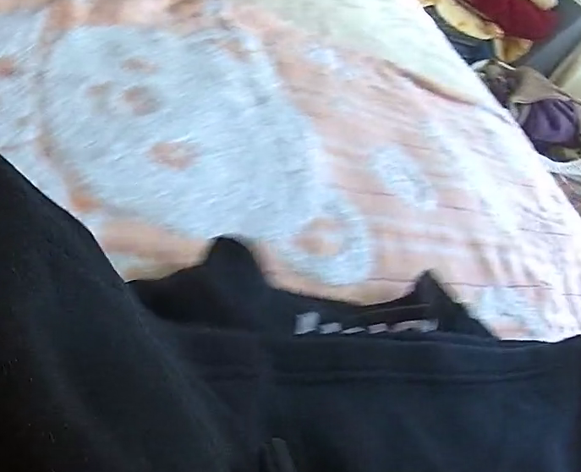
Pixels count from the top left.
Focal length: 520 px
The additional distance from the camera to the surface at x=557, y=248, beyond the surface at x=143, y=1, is 11 cm.
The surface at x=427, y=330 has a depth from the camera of 26 cm.
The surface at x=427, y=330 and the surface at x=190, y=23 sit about 31 cm from each other.
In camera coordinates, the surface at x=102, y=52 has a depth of 32 cm.
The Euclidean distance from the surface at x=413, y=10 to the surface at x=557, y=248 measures 58 cm.
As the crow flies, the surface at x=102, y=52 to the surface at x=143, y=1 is 11 cm.
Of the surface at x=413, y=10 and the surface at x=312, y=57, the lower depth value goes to the surface at x=312, y=57.
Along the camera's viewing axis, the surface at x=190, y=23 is 41 cm out.
